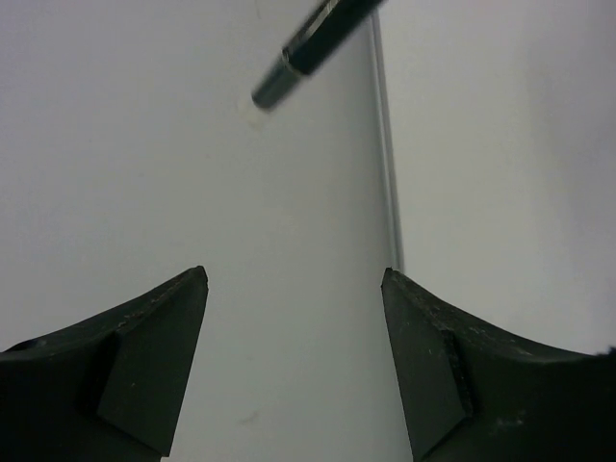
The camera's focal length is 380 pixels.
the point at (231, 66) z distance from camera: 48 centimetres
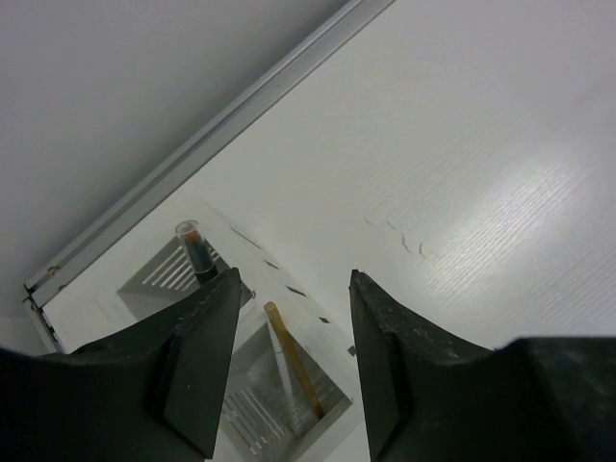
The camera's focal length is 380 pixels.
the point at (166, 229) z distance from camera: 28 centimetres
